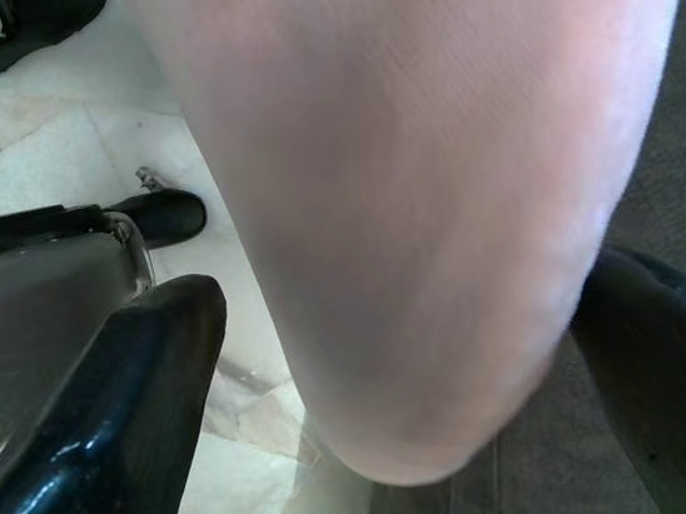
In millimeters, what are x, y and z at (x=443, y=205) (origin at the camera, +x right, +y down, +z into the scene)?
(14, -7, 71)

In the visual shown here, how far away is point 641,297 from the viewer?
0.253ft

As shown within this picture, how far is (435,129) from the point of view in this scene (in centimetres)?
6.8

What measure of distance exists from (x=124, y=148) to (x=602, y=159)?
63.2cm

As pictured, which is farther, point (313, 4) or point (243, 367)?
point (243, 367)

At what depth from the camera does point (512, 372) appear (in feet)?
0.280

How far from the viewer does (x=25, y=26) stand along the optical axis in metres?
0.547

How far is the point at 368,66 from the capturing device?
6.8 centimetres

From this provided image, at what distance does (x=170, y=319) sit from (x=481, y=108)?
0.053 meters

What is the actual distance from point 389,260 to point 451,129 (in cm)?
2.1

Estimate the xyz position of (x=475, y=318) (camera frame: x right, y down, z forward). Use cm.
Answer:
(2.0, 0.9, 7.8)

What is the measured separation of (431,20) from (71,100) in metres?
0.653

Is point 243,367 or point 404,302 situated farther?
point 243,367

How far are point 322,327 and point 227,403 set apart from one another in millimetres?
628

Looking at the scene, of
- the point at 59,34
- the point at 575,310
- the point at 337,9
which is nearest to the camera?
the point at 337,9

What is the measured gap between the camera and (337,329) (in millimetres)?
89

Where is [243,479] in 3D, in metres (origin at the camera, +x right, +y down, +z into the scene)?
(-0.140, 0.311, 0.697)

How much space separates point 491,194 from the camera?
0.070 metres

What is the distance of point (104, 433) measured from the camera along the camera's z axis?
5.6 centimetres

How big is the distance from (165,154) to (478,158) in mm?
610

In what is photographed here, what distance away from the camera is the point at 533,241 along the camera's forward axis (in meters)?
0.074

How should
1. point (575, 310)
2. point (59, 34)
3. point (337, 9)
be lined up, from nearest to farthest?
point (337, 9) → point (575, 310) → point (59, 34)

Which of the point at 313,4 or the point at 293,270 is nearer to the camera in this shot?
the point at 313,4
